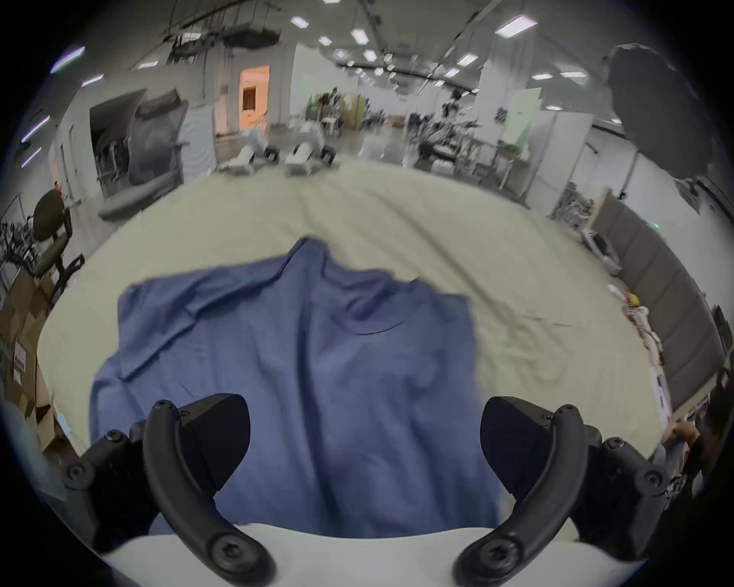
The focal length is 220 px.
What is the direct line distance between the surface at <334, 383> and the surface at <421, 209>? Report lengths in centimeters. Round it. I get 46cm.
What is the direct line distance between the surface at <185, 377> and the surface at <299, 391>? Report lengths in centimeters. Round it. I get 13cm.
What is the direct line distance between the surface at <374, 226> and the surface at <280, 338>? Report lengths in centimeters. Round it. I get 28cm.
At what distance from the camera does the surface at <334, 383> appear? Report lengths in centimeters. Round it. About 19cm.
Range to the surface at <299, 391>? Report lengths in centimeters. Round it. The surface at <299, 391> sits about 18cm away.
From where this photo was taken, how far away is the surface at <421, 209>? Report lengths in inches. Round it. The camera is 20in from the surface at <421, 209>.
